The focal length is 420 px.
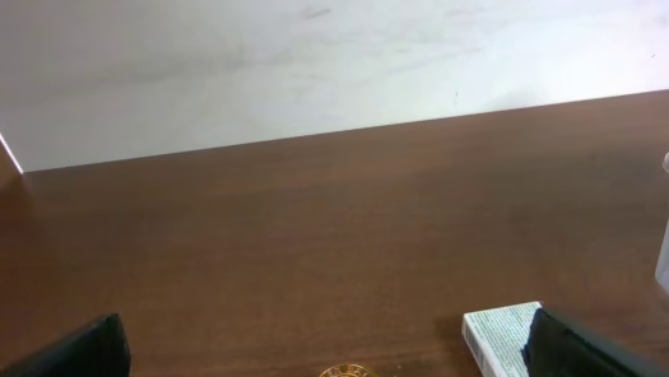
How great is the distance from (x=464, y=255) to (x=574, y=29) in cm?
38.5

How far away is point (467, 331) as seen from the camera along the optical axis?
267 millimetres

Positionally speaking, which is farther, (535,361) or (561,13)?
(561,13)

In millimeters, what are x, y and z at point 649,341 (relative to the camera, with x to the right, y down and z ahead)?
(199, 97, 261)

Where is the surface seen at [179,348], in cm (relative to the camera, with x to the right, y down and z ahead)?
(-11.8, 12.1, 31.2)

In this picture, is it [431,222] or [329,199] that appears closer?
[431,222]

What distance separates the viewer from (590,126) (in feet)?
1.705

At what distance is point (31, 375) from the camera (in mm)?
66

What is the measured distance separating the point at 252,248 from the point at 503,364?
250mm

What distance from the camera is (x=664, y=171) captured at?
16.31 inches

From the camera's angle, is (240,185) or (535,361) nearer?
(535,361)

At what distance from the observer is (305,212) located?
0.449 metres

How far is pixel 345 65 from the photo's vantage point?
0.571 meters

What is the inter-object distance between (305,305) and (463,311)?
0.121 m

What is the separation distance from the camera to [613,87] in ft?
1.901

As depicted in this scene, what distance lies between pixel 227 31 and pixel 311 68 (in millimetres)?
122

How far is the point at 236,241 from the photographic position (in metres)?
0.420

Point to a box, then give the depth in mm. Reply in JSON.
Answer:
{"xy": [502, 354], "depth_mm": 239}
